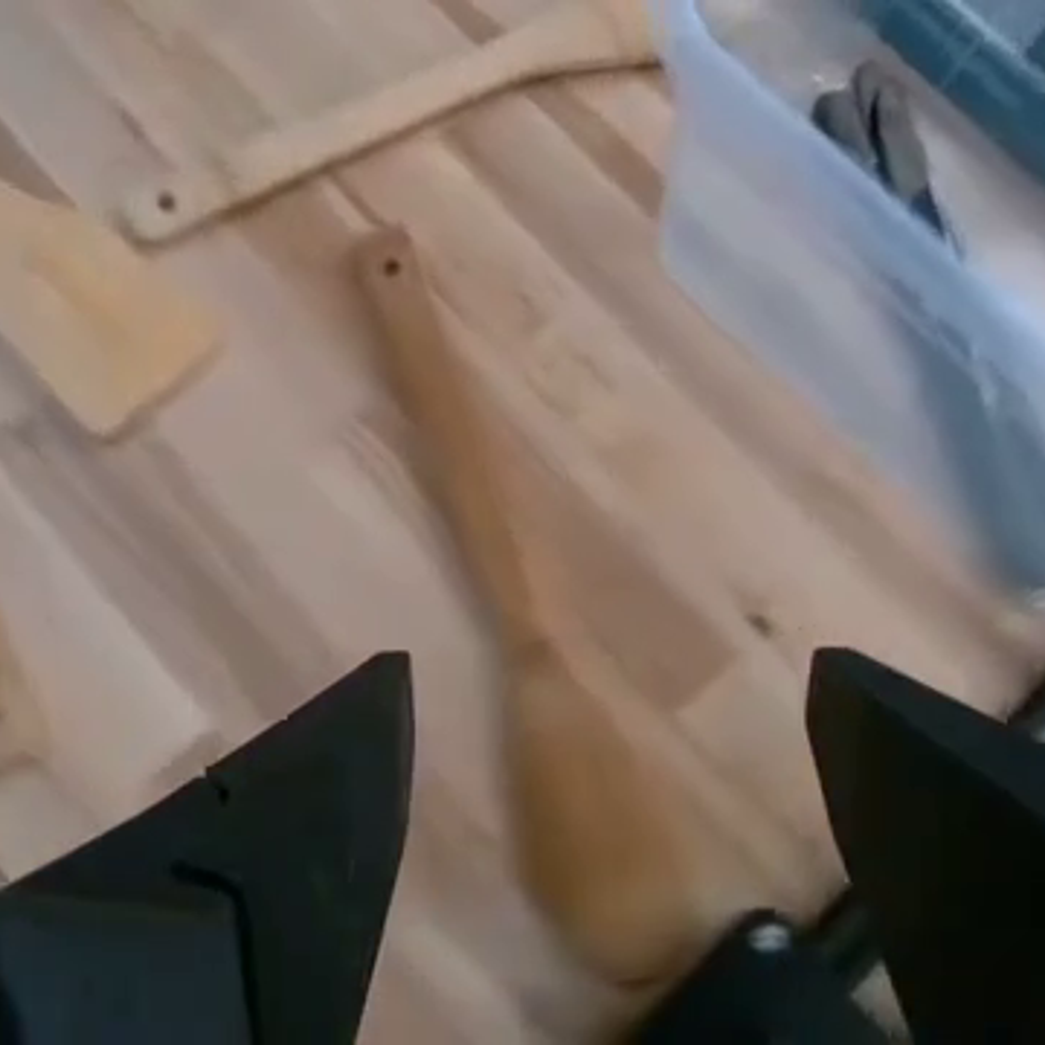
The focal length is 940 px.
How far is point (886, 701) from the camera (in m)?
0.089
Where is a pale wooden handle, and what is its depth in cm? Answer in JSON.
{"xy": [439, 396], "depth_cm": 37.5}
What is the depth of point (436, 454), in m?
0.373
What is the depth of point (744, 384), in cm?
38.7
